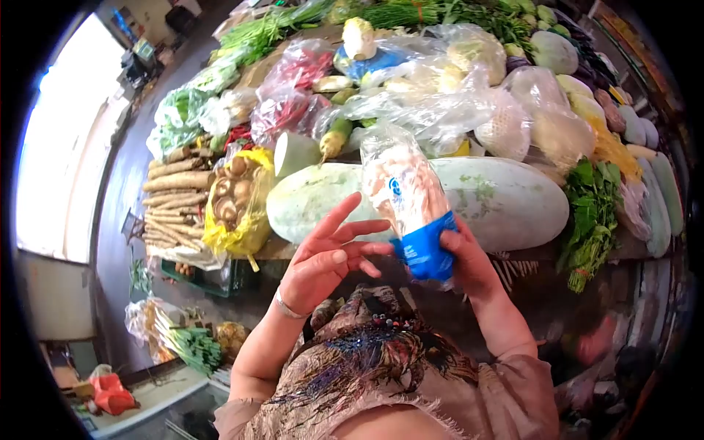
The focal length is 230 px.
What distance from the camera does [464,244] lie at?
0.249 metres

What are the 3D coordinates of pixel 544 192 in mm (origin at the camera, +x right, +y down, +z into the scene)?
(364, -55, 335)

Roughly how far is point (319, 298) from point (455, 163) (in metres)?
0.330

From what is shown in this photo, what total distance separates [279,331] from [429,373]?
0.200 metres

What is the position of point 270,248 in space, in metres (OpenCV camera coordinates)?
(-0.265, 0.080, 0.622)

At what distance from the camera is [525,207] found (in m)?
0.340

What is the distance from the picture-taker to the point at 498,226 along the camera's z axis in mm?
354

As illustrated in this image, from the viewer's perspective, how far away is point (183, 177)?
23.20 inches

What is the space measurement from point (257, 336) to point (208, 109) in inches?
32.43

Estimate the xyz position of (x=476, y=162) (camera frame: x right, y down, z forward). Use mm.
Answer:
(219, -110, 375)

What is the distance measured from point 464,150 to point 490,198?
0.559ft

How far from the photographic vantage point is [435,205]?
24.4cm

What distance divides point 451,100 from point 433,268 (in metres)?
0.288

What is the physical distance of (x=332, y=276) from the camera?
0.933 ft

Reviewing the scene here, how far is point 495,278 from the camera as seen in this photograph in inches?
10.69

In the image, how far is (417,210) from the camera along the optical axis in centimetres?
24.4

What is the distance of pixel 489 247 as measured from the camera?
14.64 inches

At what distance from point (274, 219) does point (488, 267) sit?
439 mm
